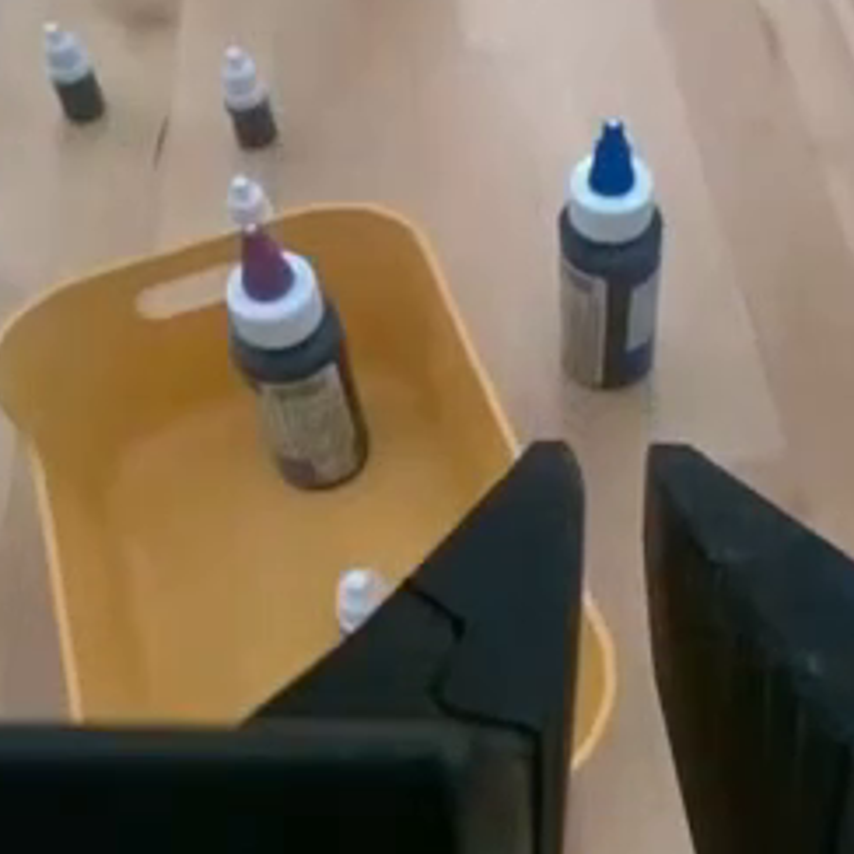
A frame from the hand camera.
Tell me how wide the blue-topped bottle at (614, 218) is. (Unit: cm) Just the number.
3.2
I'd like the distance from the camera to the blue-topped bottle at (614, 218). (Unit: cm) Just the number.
35.8
